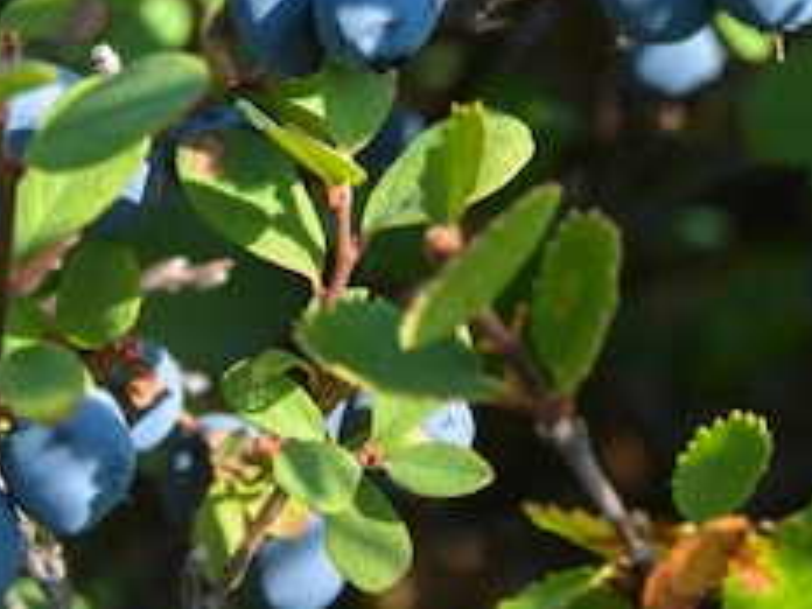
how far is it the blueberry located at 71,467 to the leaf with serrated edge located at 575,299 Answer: about 0.038 metres
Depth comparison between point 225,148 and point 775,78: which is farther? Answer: point 775,78
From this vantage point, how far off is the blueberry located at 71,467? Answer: about 0.258 metres
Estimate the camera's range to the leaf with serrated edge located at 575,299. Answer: about 0.252 metres
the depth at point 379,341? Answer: about 0.253 metres
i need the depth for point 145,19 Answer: about 0.340 metres
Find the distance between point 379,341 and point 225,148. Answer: about 0.027 metres
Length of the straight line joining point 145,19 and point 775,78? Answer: about 0.058 metres
